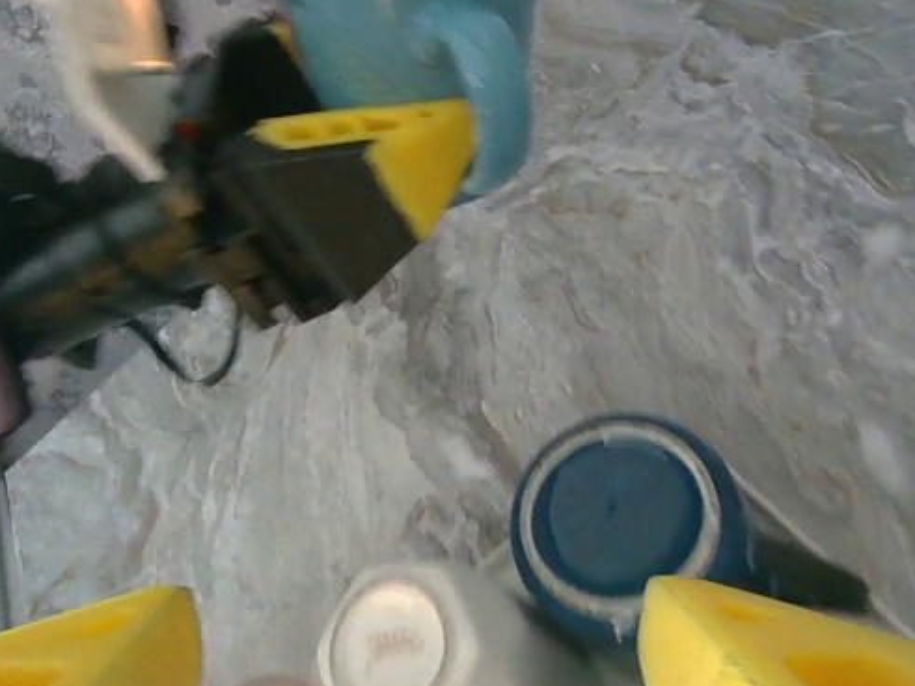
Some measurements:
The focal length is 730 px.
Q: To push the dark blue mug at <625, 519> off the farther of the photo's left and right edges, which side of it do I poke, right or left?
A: right
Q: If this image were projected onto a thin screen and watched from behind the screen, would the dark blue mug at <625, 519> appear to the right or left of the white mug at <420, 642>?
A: left
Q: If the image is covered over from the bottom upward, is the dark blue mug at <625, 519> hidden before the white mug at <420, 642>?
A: no
